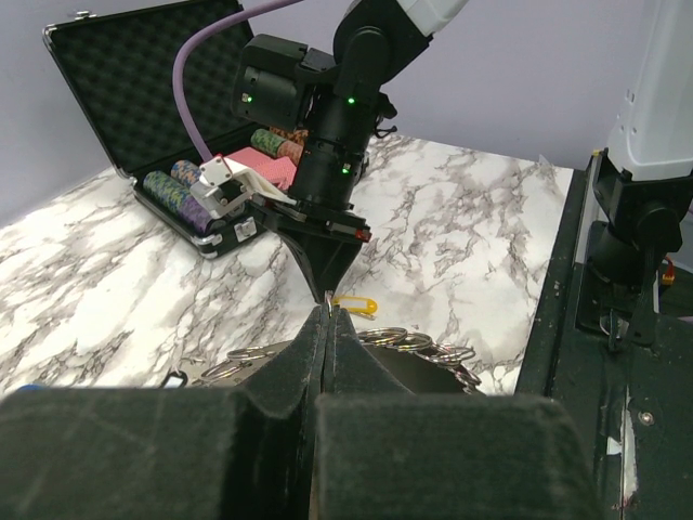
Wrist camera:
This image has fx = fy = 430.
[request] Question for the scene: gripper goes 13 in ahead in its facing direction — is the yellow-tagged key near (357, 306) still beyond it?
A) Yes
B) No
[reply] B)
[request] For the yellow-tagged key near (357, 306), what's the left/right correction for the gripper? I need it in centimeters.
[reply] Right by 1.6 cm
